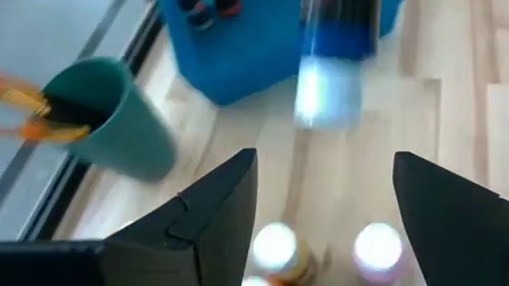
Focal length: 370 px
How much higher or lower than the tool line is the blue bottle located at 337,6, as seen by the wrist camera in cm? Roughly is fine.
up by 4
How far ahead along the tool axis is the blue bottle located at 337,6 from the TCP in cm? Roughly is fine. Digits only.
3
